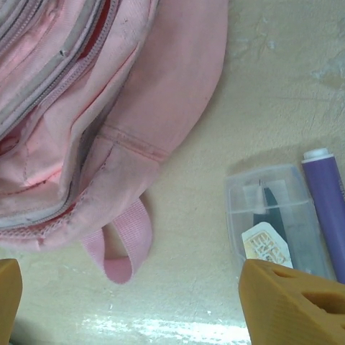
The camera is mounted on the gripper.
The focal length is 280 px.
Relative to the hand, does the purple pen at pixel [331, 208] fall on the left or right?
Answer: right
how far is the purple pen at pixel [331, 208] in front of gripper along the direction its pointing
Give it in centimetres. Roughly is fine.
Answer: 6 centimetres
